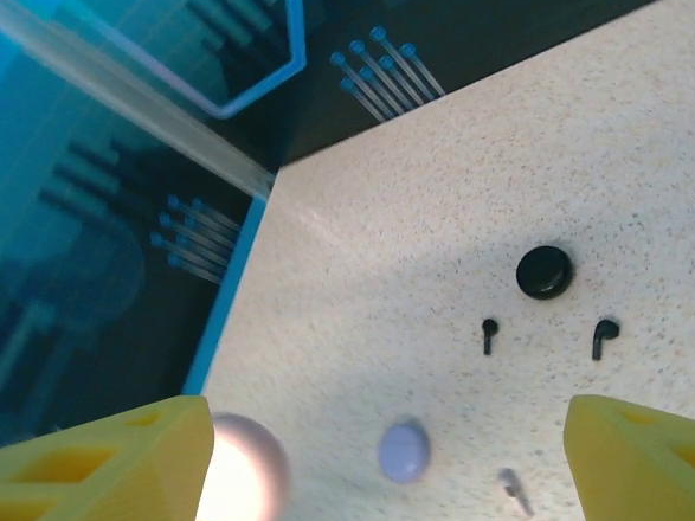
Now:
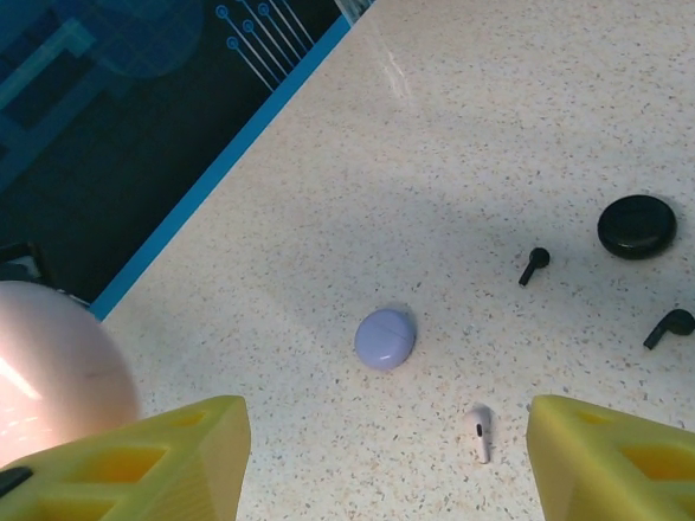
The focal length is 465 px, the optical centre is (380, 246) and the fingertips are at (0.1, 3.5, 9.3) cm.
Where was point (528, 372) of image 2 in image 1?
[525, 423]
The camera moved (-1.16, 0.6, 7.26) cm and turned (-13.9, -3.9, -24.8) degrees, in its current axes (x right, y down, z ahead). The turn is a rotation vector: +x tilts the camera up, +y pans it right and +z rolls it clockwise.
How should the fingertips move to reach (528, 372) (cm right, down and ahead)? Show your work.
Same point in image 1: (525, 423)
Lens distortion: small
With the camera's turn undone = (525, 423) rotated by (13.9, 3.9, 24.8) degrees = (487, 355)
Shift in x = 487 − 528 = -41 px
Pixels from centre = 487 − 380 = 107 px
Depth = (focal length × move right − pixels from centre × move ahead) / shift = (465 × (-1.16) − 107 × 7.26) / (-41) = (-539.4 − 776.82) / (-41) = -1316.22 / (-41) = 32.1 cm
Right of the camera = (x − centre x) × depth / focal length = (528 − 380) × 32.1 / 465 = 10.2 cm
Down from the camera = (y − centre y) × depth / focal length = (372 − 246) × 32.1 / 465 = 8.7 cm
From the fingertips = (right, down, depth) − fingertips = (10.2, 8.7, 32.1) − (0.1, 3.5, 9.3) = (10.1, 5.2, 22.8) cm
Would the fingertips close on that exact spot? no
